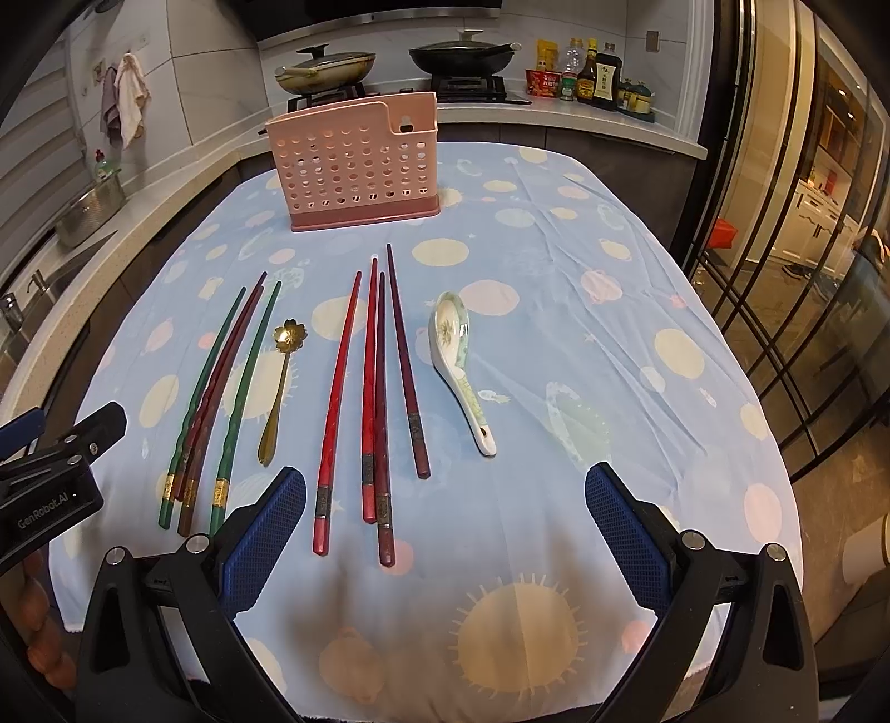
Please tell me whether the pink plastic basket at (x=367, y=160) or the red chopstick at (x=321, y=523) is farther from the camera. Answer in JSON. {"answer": "pink plastic basket"}
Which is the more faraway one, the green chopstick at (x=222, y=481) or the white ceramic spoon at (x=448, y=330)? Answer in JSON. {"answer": "white ceramic spoon"}
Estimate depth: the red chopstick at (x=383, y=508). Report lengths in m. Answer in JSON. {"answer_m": 0.171}
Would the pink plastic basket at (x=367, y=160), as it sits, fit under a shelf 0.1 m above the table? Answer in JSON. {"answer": false}
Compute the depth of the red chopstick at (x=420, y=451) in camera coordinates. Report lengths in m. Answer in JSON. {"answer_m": 0.193}
